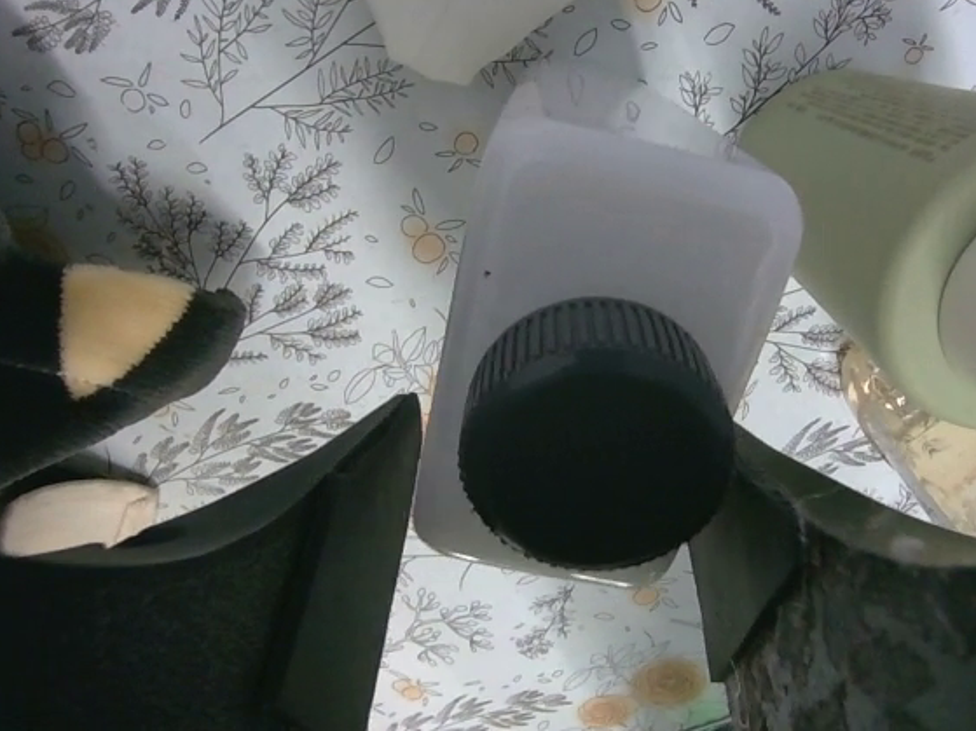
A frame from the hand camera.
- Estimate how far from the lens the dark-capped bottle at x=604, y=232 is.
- It's roughly 9.2 cm from the lens.
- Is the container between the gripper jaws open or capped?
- Capped
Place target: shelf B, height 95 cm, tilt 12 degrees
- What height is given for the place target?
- The place target's height is 95 cm.
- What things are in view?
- A translucent bottle with a black cap, a pale green container, a black and tan fuzzy object, a clear amber-tinted item, part of a white object, dark gripper jaws and a plant-patterned cloth.
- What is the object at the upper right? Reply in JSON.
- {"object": "pale green container"}
